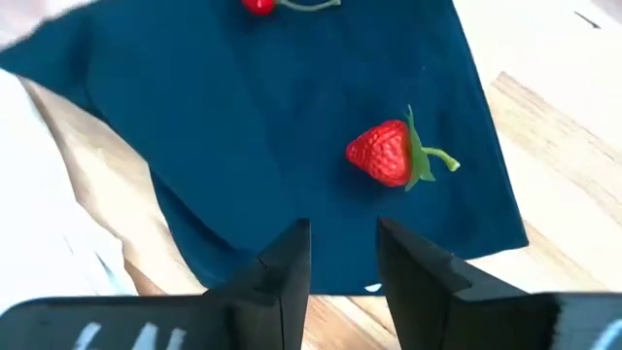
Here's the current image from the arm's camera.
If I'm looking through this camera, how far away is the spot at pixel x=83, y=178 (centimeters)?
22.4
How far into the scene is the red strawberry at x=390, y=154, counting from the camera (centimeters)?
14.9
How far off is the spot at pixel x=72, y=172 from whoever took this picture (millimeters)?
224
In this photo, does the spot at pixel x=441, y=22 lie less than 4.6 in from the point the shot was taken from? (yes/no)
no
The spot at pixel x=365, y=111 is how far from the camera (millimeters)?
175
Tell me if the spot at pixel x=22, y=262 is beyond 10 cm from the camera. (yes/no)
yes
